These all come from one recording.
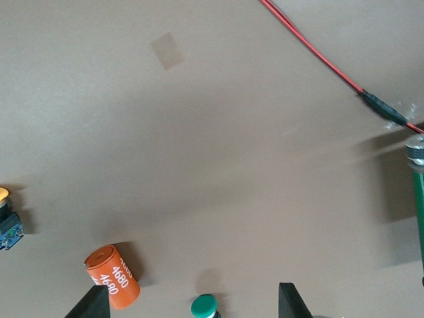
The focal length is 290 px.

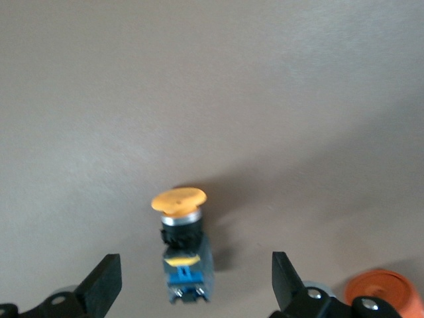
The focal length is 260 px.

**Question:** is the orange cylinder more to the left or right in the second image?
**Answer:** right

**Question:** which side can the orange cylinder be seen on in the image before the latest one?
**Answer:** left

